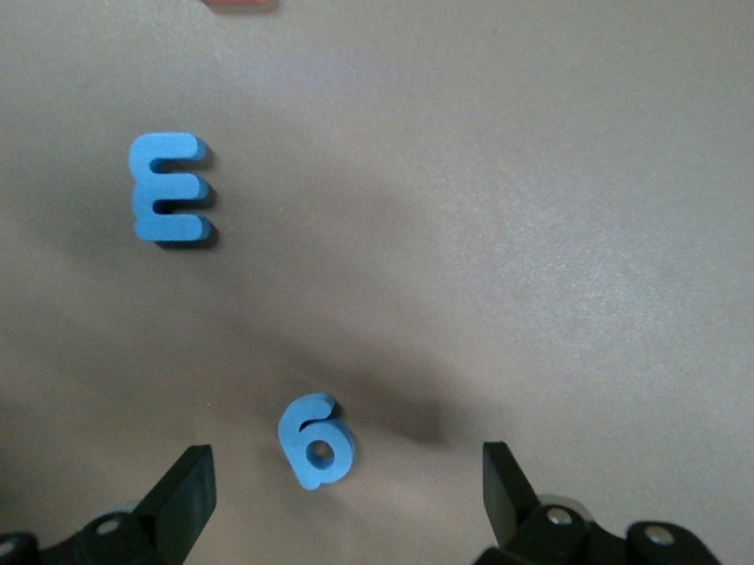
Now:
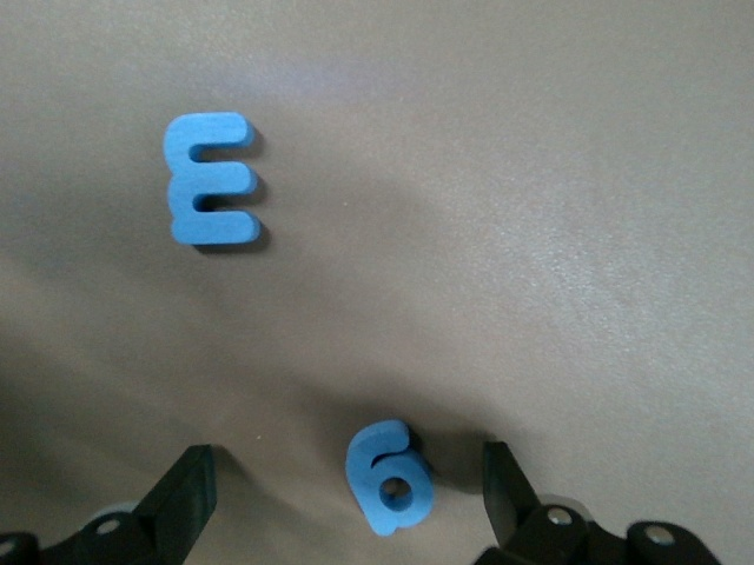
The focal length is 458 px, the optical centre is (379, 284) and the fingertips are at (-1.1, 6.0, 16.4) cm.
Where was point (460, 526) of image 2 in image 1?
[377, 484]
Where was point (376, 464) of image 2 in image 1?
[303, 429]
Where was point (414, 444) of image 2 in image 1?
[335, 412]
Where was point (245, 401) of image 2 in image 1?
[196, 373]
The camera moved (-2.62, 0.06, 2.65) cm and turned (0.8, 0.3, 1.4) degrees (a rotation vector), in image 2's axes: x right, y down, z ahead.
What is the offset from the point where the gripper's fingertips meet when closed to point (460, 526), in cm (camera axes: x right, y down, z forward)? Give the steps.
Match in image 1: (377, 484)
Lens distortion: small
Without the rotation = (377, 484) rotated by (-0.8, -0.3, -1.4) degrees = (380, 492)
Shift in x = 380 - 460 = -80 px
Pixels from centre = 380 - 379 = 1 px
Depth = (focal length · move right - pixels from centre · move ahead) / shift = (458 · (-2.62) - 1 · 2.65) / (-80) = (-1199.96 - 2.65) / (-80) = -1202.61 / (-80) = 15.0 cm
Right of the camera = (x - centre x) · depth / focal length = (460 - 379) · 15.0 / 458 = 2.7 cm
Down from the camera = (y - centre y) · depth / focal length = (526 - 284) · 15.0 / 458 = 7.9 cm
Offset = (right, down, depth) - fingertips = (2.7, 7.9, 15.0) - (-1.1, 6.0, 16.4) = (3.8, 1.9, -1.4) cm
Would the fingertips close on that exact spot? no
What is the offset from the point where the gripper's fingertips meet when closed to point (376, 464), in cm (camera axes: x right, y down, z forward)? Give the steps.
Match in image 1: (303, 429)
Lens distortion: small
Without the rotation = (303, 429) rotated by (-0.8, -0.3, -1.4) degrees = (304, 438)
Shift in x = 304 - 376 = -72 px
Pixels from centre = 304 - 379 = -75 px
Depth = (focal length · move right - pixels from centre · move ahead) / shift = (458 · (-2.62) - (-75) · 2.65) / (-72) = (-1199.96 - (-198.75)) / (-72) = -1001.21 / (-72) = 13.9 cm
Right of the camera = (x - centre x) · depth / focal length = (376 - 379) · 13.9 / 458 = -0.1 cm
Down from the camera = (y - centre y) · depth / focal length = (464 - 284) · 13.9 / 458 = 5.5 cm
Offset = (right, down, depth) - fingertips = (-0.1, 5.5, 13.9) - (-1.1, 6.0, 16.4) = (1.0, -0.5, -2.5) cm
Would the fingertips close on that exact spot? yes
